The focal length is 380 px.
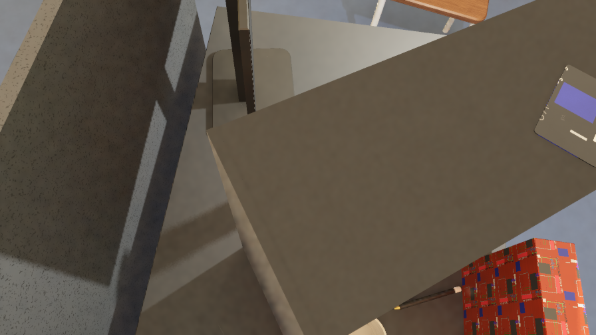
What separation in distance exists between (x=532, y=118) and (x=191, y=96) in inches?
32.23

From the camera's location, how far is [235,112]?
0.775 m

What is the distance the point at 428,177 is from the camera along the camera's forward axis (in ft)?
0.944

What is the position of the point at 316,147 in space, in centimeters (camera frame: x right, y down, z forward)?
(1.4, -1.5, 29.2)

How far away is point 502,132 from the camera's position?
308 millimetres

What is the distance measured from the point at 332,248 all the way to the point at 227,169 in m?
0.094

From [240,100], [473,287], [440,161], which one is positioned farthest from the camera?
[240,100]

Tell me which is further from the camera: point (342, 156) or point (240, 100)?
point (240, 100)

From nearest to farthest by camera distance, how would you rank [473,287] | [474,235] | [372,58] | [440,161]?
[474,235]
[440,161]
[473,287]
[372,58]

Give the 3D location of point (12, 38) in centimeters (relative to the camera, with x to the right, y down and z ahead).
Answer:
(-139.1, -62.7, 187.1)

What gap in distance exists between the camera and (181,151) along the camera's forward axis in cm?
74.4

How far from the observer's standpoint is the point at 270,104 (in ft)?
2.589

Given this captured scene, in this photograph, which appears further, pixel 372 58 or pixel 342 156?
pixel 372 58

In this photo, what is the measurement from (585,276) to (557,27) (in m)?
1.656

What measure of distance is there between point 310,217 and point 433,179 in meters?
0.097

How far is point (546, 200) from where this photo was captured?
287mm

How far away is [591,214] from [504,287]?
152.9 centimetres

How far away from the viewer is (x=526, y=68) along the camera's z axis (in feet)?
1.103

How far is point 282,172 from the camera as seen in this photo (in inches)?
11.09

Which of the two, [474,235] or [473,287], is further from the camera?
[473,287]

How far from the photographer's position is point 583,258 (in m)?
1.617

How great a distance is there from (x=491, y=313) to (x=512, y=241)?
4.027ft

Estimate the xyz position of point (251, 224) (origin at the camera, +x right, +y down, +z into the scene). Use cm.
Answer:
(-3.2, 3.9, 26.4)
